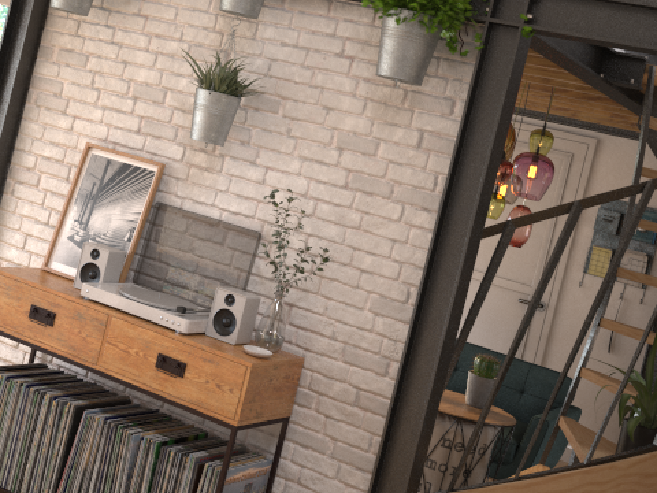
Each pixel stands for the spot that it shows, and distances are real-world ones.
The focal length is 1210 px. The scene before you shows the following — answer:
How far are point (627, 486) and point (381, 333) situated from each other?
994 millimetres

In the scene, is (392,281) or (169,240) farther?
(169,240)

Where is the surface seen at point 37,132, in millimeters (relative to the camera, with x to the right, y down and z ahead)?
(-1311, -511, 5366)

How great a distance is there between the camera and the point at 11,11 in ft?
17.6

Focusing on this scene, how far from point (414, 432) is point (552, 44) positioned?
1.55 meters

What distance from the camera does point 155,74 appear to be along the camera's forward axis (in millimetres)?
5111

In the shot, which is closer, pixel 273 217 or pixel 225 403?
pixel 225 403

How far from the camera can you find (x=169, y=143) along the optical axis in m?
5.07

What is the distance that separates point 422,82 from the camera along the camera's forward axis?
4.61 meters

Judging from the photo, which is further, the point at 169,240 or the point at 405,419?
the point at 169,240

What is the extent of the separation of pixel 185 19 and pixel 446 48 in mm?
1213

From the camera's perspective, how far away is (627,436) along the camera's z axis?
4.71m

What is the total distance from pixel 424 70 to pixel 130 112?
141cm

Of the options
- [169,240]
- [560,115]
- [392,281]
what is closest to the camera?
[392,281]

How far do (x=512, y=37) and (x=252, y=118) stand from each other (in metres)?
1.10

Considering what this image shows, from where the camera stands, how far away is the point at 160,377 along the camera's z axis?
14.8 ft

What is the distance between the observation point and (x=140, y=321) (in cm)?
457

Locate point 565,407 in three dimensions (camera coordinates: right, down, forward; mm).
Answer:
(1018, 687, 5521)

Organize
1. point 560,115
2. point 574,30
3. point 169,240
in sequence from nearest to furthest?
point 574,30
point 169,240
point 560,115

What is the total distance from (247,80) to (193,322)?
104 cm

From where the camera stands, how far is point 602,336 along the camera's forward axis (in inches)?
356

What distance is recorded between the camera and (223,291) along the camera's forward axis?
462cm

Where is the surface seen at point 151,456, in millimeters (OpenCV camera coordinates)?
(-657, 774, 4536)
